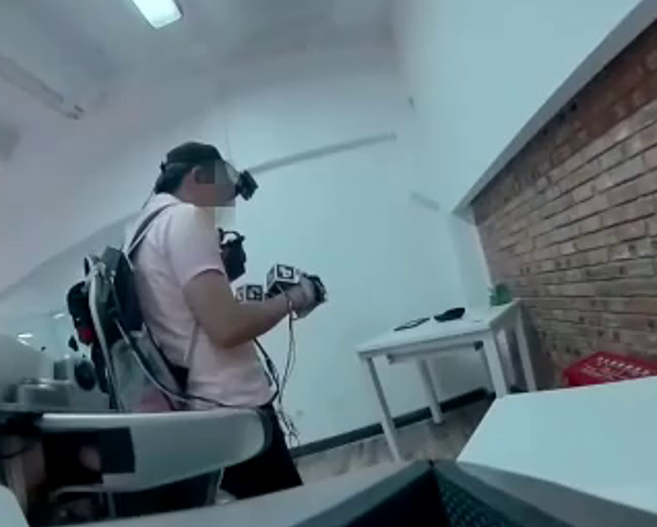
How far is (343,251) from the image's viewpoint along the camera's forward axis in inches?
89.39

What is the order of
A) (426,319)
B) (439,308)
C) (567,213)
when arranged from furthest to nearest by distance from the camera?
(439,308) → (426,319) → (567,213)

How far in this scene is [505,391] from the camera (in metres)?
1.063

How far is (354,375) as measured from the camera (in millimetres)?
2166

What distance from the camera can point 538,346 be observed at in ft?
4.507

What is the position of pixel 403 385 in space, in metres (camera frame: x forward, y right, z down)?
(2.054, 0.503, 0.866)

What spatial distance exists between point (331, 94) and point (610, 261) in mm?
2319

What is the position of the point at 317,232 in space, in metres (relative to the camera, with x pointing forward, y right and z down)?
(2.323, -0.084, -0.223)

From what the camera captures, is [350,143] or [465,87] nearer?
[465,87]

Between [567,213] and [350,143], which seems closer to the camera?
[567,213]

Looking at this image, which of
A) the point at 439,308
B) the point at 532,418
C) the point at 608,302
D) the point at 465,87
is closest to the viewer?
the point at 532,418

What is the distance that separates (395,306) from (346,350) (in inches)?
18.74

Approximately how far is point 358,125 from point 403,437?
2.313 m

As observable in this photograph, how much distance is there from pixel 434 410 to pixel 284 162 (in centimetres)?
211.8

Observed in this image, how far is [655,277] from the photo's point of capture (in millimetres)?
551

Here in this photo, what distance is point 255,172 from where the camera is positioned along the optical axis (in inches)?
96.82

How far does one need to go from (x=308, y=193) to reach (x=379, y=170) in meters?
0.538

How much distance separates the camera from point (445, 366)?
2015mm

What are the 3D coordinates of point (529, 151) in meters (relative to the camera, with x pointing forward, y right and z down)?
(1.138, 0.832, -0.523)

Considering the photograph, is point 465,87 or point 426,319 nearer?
point 465,87

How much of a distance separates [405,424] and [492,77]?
216.6cm

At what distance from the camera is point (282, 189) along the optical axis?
7.894ft

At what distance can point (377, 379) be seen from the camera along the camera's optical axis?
1.677 meters
